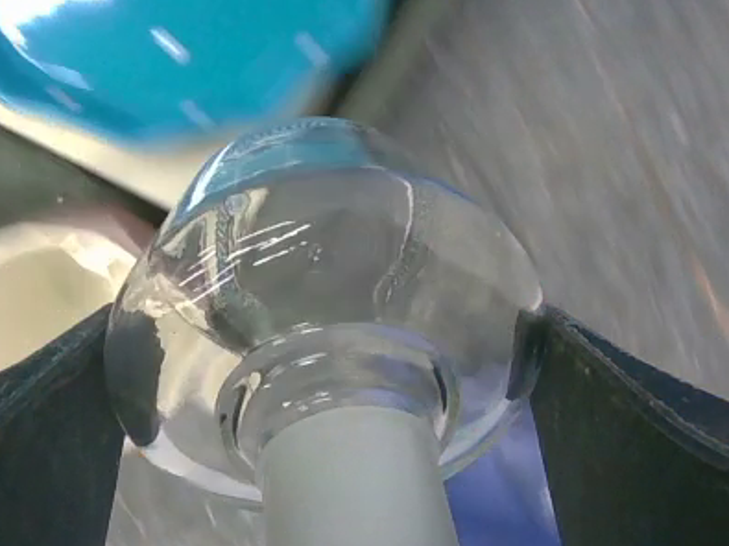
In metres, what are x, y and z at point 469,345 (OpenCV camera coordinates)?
(0.018, 0.013, 0.128)

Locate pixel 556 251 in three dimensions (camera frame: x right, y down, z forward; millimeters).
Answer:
(107, -12, 406)

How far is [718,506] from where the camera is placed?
0.077 m

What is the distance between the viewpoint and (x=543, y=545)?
419 mm

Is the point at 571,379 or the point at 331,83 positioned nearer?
the point at 571,379

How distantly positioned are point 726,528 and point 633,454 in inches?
0.87

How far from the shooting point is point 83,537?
4.53 inches

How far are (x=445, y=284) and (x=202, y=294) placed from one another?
4.1 cm

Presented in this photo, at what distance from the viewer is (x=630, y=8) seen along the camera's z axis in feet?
1.244

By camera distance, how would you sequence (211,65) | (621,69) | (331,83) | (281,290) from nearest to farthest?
(281,290) < (211,65) < (331,83) < (621,69)

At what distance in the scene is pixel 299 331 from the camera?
0.115 meters

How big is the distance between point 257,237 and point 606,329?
34.8 centimetres

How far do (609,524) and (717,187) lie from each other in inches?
14.32

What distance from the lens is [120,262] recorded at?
244 mm

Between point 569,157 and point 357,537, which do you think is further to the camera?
point 569,157

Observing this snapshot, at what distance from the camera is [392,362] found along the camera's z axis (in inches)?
4.58

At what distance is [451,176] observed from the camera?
15.01 inches

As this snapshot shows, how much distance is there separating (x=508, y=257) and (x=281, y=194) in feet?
0.144

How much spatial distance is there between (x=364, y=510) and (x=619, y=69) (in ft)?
1.150

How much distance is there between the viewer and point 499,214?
0.394 meters

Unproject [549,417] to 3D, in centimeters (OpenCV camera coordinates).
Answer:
(3.4, 2.6, 13.5)

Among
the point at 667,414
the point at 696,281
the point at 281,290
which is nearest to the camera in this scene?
the point at 667,414

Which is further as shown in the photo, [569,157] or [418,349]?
[569,157]
